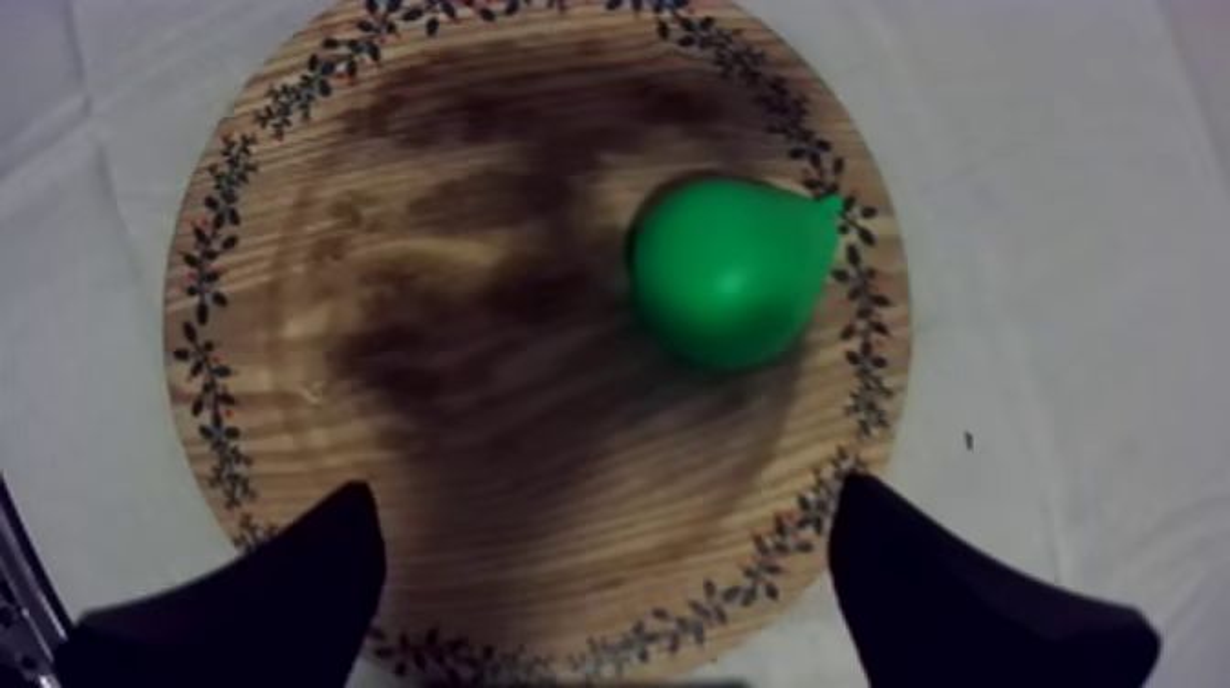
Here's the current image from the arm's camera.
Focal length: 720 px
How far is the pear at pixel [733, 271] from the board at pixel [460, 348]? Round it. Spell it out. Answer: Eleven centimetres
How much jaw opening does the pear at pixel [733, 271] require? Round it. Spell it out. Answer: Seven centimetres
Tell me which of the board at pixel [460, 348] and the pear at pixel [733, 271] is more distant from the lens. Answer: The board
